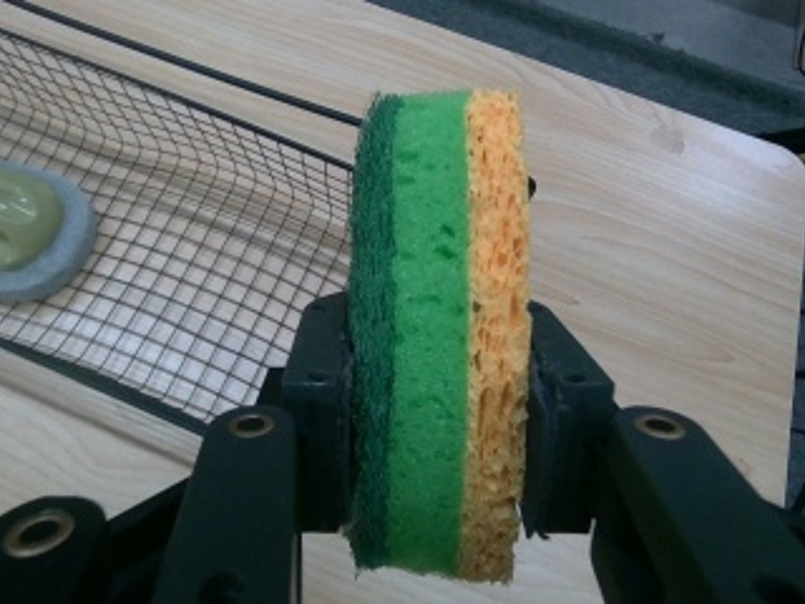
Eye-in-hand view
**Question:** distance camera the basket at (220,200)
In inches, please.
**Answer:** 13.6 inches.

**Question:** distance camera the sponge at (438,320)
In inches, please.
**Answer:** 3.0 inches.

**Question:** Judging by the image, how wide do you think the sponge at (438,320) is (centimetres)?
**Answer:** 2.6 centimetres.

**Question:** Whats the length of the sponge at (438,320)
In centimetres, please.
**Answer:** 7.3 centimetres.

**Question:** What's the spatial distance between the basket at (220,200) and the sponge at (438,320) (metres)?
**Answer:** 0.295 metres.

